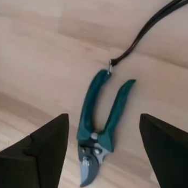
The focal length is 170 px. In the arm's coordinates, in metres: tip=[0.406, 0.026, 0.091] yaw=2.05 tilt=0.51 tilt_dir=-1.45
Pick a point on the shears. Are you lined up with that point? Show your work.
Shears: at (105, 139)
Spot straight below the gripper: (139, 96)
Offset right in the image ≈ -0.033 m
Offset up in the image ≈ -0.054 m
Image right, in the arm's axes = (cos(yaw), sin(yaw)) = (cos(2.05), sin(2.05)) = (-0.461, 0.887)
Image up, in the arm's axes = (-sin(yaw), cos(yaw)) = (-0.887, -0.461)
Move = offset right × image right + offset up × image up = -0.033 × (-0.461, 0.887) + (-0.054) × (-0.887, -0.461) = (0.063, -0.004) m
Goal = tip + move = (0.406, 0.026) + (0.063, -0.004) = (0.469, 0.022) m
Distance to move = √(0.063² + (-0.004)²) = 0.063 m
Lined up (within 0.02 m)? 0.063 ≥ 0.02, so no
